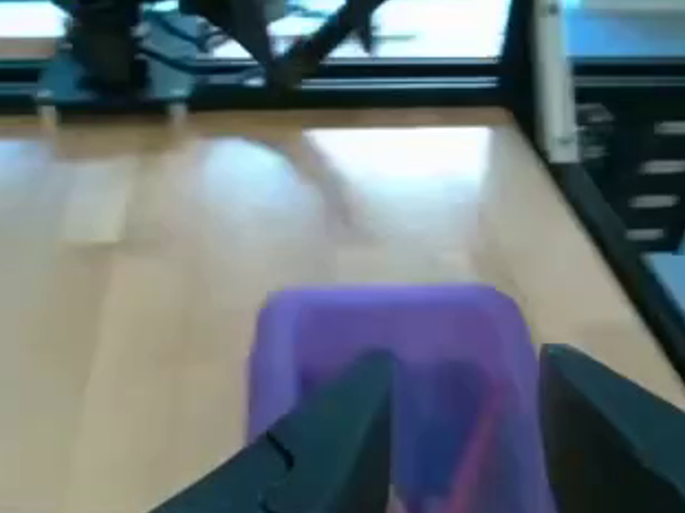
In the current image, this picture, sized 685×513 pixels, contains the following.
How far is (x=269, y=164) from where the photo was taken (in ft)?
1.915

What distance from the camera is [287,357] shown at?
0.337 meters

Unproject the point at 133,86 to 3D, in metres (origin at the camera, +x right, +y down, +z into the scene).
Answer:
(-0.179, -0.146, 0.619)

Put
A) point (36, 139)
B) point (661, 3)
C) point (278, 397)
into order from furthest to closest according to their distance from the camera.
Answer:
point (661, 3)
point (36, 139)
point (278, 397)

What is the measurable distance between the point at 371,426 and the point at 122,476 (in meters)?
0.303

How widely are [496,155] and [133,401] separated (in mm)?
368

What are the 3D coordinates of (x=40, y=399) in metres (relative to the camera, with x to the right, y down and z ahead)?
(-0.159, 0.076, 0.386)

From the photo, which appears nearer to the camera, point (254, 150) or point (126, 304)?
point (126, 304)

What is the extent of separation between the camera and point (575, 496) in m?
0.086

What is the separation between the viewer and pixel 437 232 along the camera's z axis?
0.518 meters

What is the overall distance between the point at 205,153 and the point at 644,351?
0.368 metres

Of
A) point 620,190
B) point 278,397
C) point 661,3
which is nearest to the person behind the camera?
point 278,397

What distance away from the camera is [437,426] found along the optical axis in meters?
0.357

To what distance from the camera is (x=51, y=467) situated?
13.88 inches

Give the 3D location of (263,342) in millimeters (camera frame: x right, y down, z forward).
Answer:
(-38, 41, 346)

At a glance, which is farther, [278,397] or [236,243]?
[236,243]

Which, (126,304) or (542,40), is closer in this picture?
(126,304)

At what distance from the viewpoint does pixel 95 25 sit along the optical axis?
0.581m

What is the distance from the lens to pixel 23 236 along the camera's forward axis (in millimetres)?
496

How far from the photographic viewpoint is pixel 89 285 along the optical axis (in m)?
0.459

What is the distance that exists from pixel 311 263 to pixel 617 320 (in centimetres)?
20.4

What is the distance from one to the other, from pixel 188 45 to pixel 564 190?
1.182ft

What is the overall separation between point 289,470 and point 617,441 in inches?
1.35
